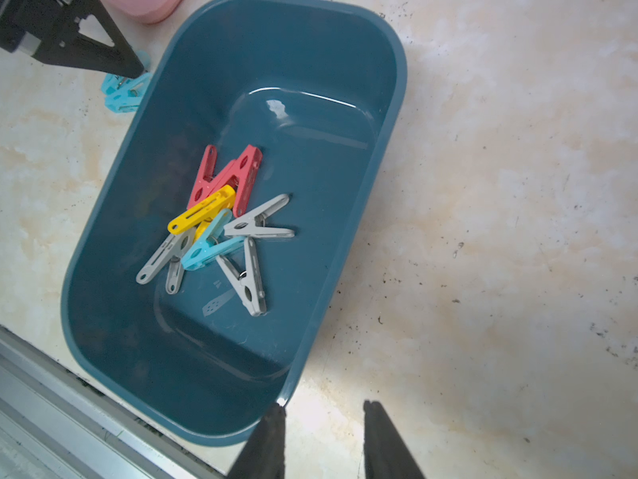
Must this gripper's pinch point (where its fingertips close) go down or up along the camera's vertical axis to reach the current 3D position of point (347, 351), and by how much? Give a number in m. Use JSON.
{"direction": "down", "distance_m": 0.019}

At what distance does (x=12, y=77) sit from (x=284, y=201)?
380 mm

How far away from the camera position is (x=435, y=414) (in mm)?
165

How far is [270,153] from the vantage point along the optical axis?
228 mm

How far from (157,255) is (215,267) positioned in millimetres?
45

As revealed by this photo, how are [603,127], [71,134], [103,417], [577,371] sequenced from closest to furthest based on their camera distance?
1. [577,371]
2. [603,127]
3. [103,417]
4. [71,134]

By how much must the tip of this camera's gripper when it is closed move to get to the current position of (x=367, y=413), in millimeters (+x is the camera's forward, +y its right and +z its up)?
(-9, 12, 1)

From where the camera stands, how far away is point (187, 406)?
15.9cm

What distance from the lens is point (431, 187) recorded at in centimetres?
19.2

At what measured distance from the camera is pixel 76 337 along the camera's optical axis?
17.2 cm

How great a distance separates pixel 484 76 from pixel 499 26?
0.040 meters

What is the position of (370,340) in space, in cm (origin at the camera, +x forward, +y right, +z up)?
(18.3, 3.6, -6.5)

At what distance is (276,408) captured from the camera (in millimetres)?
86

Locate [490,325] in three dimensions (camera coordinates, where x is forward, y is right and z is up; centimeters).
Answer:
(16.6, 11.0, -5.1)

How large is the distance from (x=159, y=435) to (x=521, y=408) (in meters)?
0.259

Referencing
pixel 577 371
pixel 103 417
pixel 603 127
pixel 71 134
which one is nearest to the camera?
pixel 577 371

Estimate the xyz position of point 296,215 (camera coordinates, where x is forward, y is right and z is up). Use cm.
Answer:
(21.3, -1.7, 1.7)

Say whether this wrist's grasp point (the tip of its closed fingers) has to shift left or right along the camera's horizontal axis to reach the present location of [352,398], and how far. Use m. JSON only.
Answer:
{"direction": "right", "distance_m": 0.019}

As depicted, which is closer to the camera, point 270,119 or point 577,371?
point 577,371

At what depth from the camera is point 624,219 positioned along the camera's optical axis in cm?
16.0

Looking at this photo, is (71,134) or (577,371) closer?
(577,371)

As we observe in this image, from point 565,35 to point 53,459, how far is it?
49.6 cm

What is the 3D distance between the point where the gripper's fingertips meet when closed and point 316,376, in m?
0.100

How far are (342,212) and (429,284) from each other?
0.258 ft

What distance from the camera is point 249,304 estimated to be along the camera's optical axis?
0.198m

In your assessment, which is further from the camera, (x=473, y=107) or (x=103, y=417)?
(x=103, y=417)

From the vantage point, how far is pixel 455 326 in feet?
0.562
